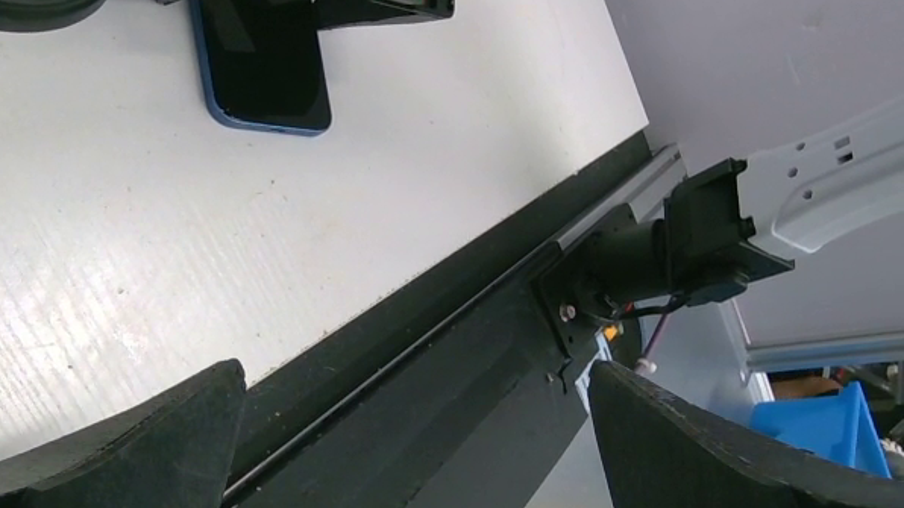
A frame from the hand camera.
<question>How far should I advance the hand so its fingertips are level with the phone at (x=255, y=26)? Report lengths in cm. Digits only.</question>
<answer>22.2</answer>
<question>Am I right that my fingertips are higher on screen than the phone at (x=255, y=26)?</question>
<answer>no</answer>
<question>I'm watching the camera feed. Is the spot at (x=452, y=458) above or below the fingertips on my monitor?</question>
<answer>below</answer>
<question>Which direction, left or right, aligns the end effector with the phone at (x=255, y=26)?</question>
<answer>left</answer>
